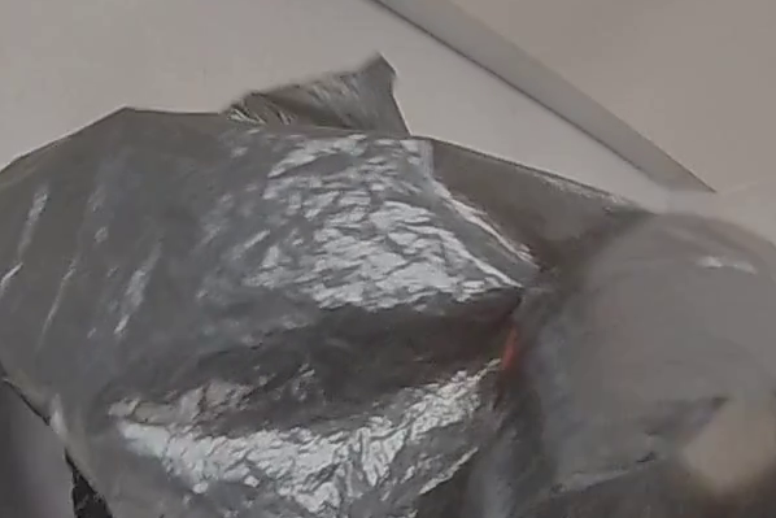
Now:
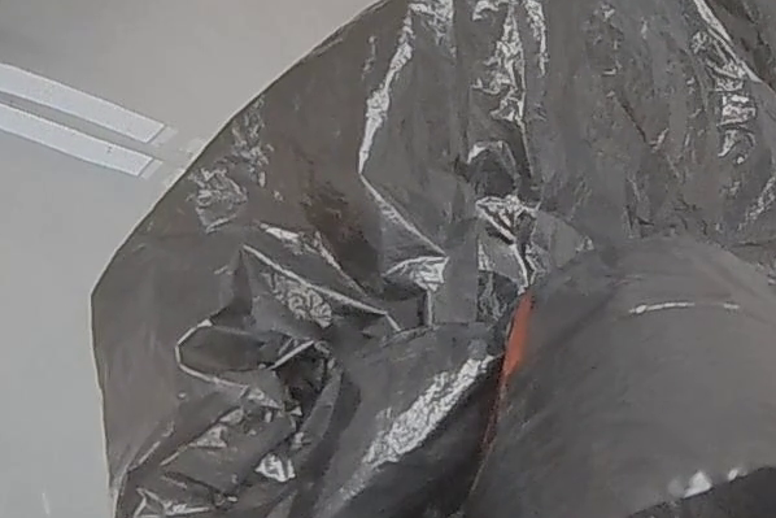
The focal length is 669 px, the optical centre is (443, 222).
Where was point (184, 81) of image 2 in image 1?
out of view
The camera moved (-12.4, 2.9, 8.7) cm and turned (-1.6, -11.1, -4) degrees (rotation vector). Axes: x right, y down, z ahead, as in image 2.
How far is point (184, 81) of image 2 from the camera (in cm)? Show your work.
Match in image 1: out of view, so can't triangulate
Estimated depth ≈ 39.7 cm
